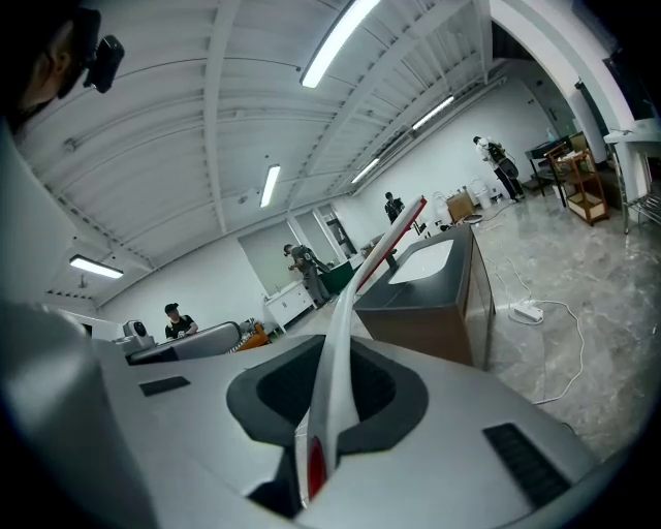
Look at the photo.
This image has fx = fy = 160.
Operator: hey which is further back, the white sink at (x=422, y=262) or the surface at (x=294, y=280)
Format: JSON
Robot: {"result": "surface at (x=294, y=280)"}
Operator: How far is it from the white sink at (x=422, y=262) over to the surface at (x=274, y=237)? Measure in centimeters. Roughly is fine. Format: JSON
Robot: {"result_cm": 420}
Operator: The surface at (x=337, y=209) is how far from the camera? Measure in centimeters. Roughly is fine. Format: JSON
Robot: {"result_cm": 560}
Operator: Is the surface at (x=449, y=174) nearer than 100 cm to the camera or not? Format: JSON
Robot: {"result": false}
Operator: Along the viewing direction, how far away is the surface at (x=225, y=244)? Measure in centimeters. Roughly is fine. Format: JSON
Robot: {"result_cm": 357}
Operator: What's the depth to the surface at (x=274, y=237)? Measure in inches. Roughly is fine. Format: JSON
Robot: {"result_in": 170}
